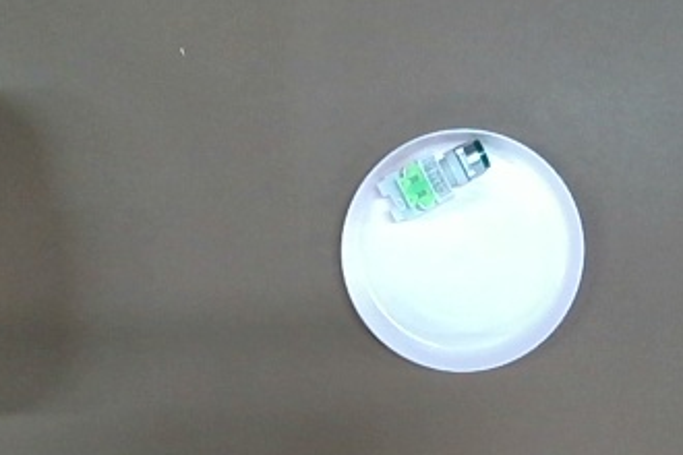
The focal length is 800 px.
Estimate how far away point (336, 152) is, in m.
0.619
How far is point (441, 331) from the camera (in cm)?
63.4
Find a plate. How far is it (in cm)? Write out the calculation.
Pixel: (464, 284)
Opposite edges: (462, 129), (462, 371)
Size in pixels = 371 − 129 = 242 px
True size ≈ 18.6 cm
Depth = focal length × true size ÷ size in pixels = 800 × 18.6 ÷ 242 = 61.5 cm
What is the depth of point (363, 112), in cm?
61.4
